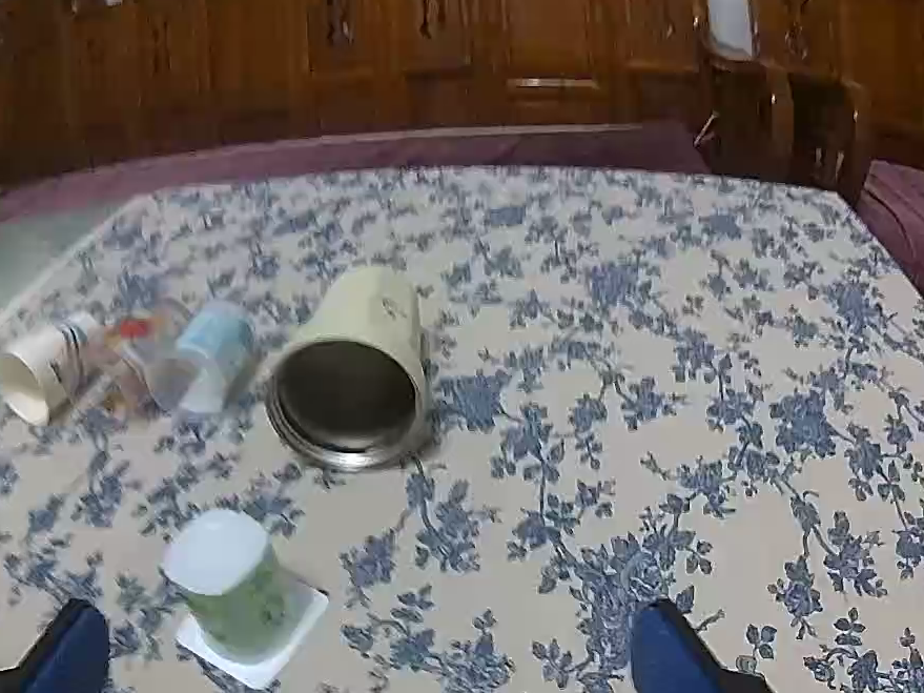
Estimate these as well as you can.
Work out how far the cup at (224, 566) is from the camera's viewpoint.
Roughly 27.4 centimeters from the viewpoint.

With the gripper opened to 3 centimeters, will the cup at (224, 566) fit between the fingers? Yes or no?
No.

